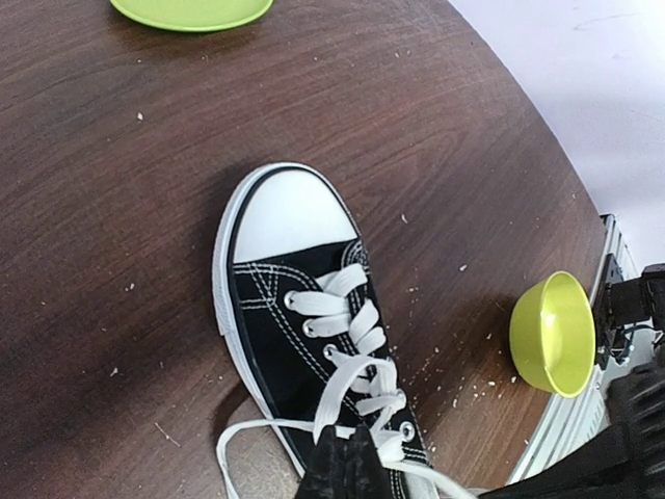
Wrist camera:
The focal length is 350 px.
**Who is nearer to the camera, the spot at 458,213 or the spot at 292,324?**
The spot at 292,324.

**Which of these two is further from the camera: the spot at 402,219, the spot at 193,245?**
The farther one is the spot at 402,219.

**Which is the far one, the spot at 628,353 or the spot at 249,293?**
The spot at 628,353, by depth.

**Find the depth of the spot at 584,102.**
Roughly 44.2cm.

